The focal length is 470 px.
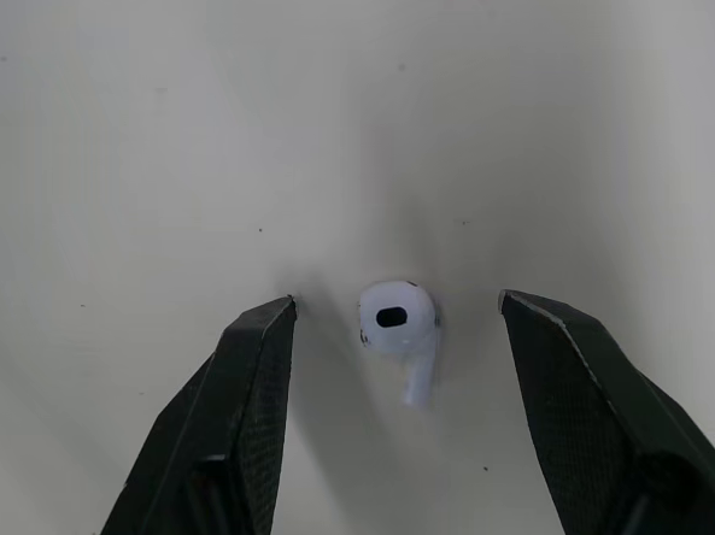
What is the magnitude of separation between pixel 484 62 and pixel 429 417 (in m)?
0.077

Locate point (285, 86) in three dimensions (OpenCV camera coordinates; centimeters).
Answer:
(-1.4, -3.6, 9.2)

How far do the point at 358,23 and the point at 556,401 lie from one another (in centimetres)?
7.7

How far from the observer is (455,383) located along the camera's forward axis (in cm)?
10.7

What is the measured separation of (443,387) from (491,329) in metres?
0.017

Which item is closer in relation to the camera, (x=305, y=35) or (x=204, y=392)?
(x=204, y=392)

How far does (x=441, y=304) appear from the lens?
0.102 meters

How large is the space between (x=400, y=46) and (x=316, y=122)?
0.071 ft

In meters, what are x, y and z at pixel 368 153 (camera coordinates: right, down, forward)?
(0.002, -0.023, 0.095)

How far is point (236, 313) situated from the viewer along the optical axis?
0.343 feet

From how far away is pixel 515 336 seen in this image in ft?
0.315

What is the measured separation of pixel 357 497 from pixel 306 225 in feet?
0.220

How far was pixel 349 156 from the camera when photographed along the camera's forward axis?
0.312 feet

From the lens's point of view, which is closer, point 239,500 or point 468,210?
point 239,500

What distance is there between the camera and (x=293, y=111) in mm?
93

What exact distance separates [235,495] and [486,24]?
9.1cm

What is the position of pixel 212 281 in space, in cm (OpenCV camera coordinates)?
(-3.2, 0.3, 10.3)

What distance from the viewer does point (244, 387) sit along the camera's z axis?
0.068 m

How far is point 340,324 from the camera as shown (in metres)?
0.104

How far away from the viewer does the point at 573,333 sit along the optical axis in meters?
0.073

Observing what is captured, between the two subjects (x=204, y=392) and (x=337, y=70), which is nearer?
(x=204, y=392)
